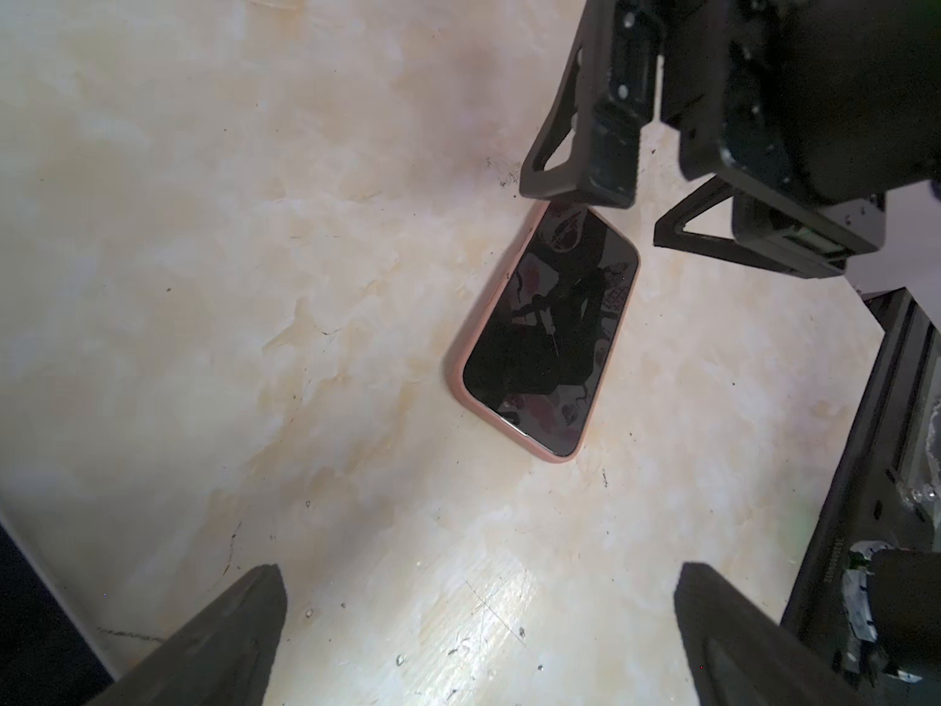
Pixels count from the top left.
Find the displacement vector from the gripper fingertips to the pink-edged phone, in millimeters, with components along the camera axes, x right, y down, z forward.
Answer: (28, -51, 121)
